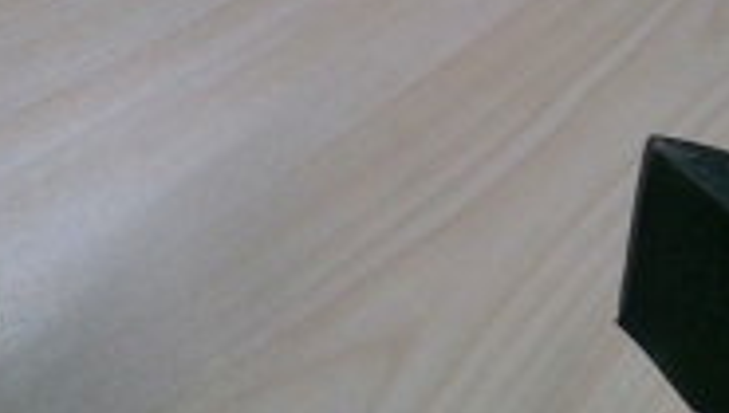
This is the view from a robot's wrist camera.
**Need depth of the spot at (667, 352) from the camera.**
98mm

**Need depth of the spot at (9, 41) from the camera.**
153mm

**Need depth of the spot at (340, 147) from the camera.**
176mm

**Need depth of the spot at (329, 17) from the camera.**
190mm

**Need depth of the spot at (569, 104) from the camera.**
210mm

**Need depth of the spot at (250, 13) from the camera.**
181mm

